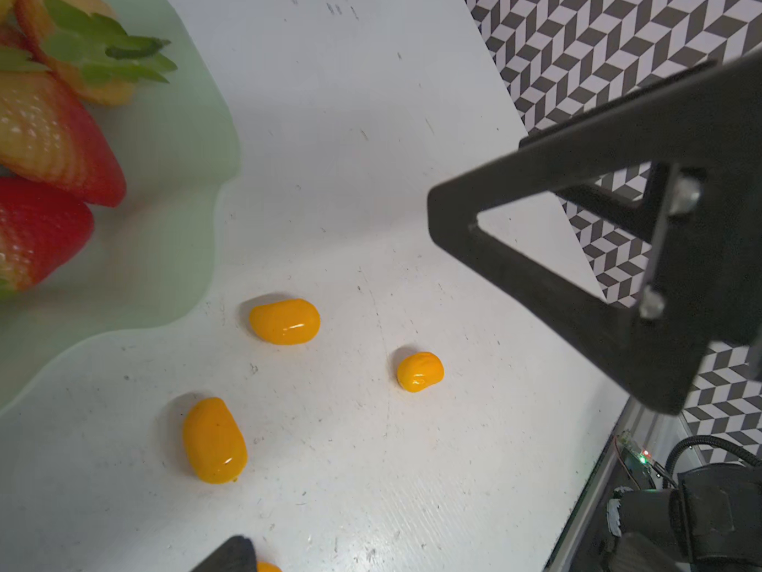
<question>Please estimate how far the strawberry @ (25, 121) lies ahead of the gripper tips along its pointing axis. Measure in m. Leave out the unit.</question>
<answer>0.088</answer>
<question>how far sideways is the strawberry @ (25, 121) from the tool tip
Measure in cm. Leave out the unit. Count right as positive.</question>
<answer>-13.9</answer>
